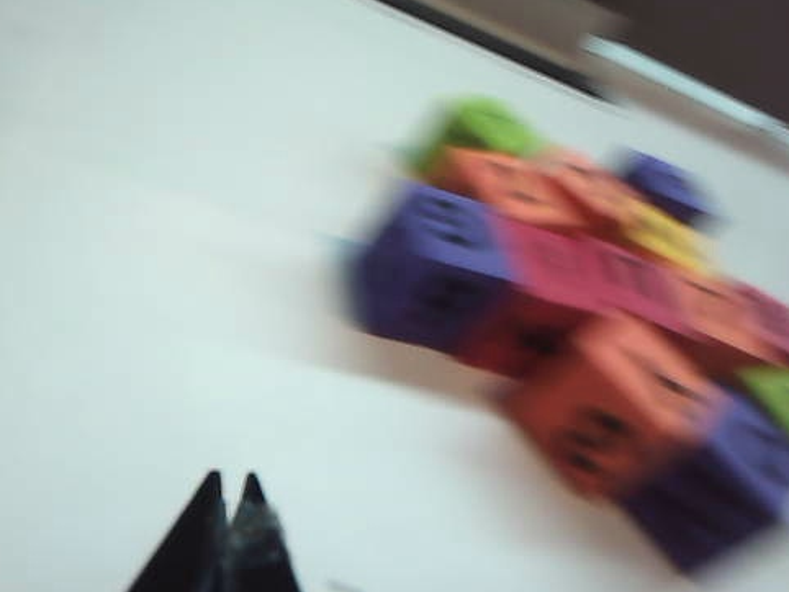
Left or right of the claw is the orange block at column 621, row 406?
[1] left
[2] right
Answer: 2
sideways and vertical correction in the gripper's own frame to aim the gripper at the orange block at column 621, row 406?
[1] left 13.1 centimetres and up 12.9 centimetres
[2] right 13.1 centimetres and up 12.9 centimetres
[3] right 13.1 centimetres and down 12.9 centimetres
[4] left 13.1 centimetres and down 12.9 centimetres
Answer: 3
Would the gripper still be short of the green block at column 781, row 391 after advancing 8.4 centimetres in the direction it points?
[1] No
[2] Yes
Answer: 2
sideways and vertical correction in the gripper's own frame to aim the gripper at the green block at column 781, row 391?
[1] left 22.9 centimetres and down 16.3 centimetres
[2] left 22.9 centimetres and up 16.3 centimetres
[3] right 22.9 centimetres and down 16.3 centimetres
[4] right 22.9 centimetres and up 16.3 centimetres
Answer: 3
